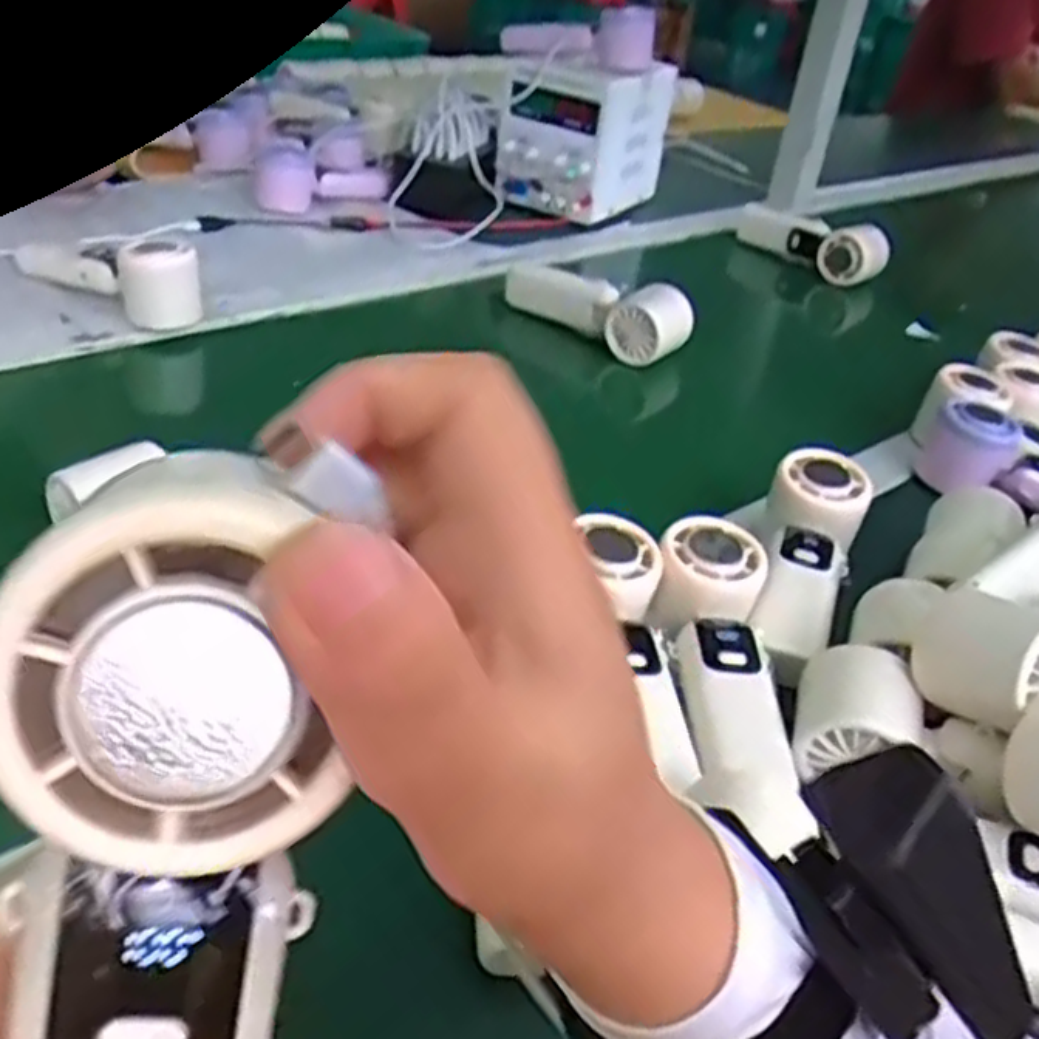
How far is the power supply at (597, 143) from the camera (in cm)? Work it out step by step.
Edge pixels: (497, 143), (664, 143)
Real size ~ 19.5 cm
Size in pixels = 664 - 497 = 167 px
Focal length ~ 1020 px
Distance = focal length * real size / size in pixels = 1020 * 19.5 / 167 = 119.1 cm
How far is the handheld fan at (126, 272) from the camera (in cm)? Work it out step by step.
Edge pixels: (15, 263), (198, 257)
Real size ~ 14.2 cm
Size in pixels = sqrt((198 - 15)**2 + (263 - 257)**2) = 183 px
Distance = focal length * real size / size in pixels = 1020 * 14.2 / 183 = 79.1 cm
